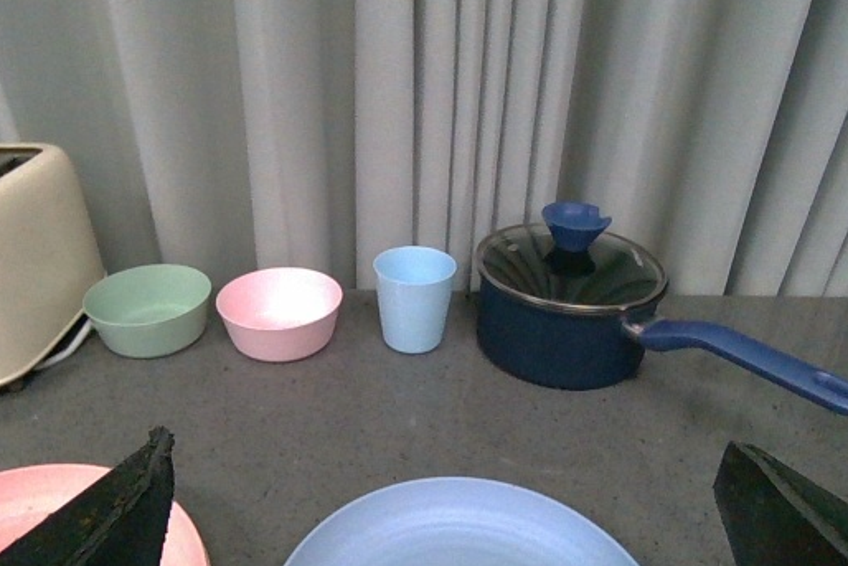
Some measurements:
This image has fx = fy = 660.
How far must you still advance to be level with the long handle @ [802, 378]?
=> Roughly 27.6 cm
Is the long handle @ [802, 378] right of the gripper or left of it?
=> Right
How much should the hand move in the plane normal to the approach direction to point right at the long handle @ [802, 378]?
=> Right 26.6 cm, then down 18.3 cm
